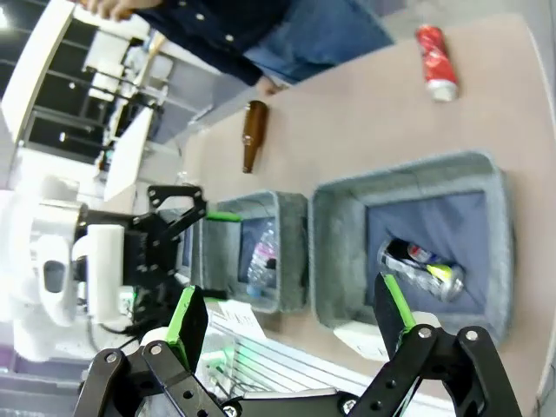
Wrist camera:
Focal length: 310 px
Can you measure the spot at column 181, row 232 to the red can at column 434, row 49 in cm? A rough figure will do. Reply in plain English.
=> The 3D distance between the spot at column 181, row 232 and the red can at column 434, row 49 comes to 46 cm.
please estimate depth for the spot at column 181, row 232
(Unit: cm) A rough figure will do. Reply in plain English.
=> Relative to the camera, the spot at column 181, row 232 sits at a depth of 33 cm.
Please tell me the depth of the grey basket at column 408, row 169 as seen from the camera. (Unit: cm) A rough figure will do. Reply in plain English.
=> The estimated depth of the grey basket at column 408, row 169 from the camera is 38 cm.
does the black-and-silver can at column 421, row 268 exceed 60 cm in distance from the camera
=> No
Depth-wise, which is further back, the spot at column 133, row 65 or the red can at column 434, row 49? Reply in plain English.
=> Of the spot at column 133, row 65 and the red can at column 434, row 49, the one sitting further away is the spot at column 133, row 65.
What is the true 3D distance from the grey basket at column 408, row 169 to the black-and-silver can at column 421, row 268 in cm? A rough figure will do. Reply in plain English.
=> The black-and-silver can at column 421, row 268 lies at a distance from the grey basket at column 408, row 169 of about 13 cm.
